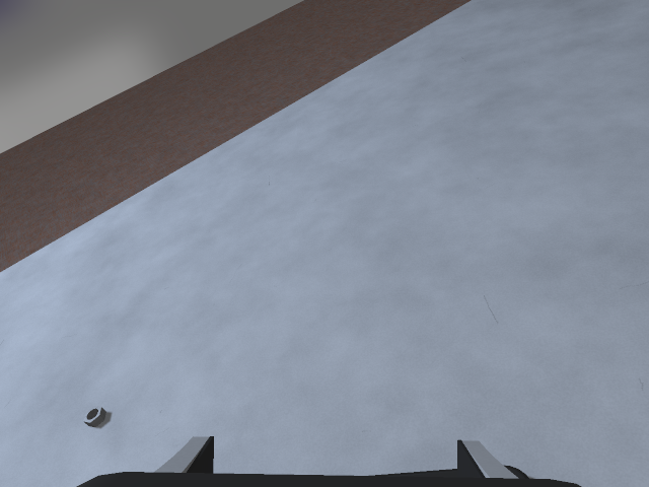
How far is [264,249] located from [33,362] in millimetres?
173

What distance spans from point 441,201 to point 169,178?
0.989 feet

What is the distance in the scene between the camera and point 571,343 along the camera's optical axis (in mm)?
213

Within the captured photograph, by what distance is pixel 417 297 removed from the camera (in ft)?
0.862

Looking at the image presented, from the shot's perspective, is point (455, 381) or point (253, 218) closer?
point (455, 381)

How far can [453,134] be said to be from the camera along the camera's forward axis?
0.386 m

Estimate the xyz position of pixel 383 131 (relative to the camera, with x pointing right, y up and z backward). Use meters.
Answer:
(0.052, 0.099, -0.429)

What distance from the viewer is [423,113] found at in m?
0.432

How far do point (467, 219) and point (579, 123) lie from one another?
12.2 cm

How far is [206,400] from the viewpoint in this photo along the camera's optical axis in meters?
0.254

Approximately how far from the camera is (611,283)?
0.230m

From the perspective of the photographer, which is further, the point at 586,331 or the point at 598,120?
the point at 598,120

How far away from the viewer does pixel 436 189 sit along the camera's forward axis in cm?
33.5

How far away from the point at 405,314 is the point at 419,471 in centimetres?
8.4

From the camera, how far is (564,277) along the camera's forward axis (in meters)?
0.242

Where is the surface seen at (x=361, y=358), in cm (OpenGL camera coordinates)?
(1.9, -5.8, -24.3)

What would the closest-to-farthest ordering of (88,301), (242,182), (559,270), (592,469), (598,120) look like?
(592,469) → (559,270) → (598,120) → (88,301) → (242,182)

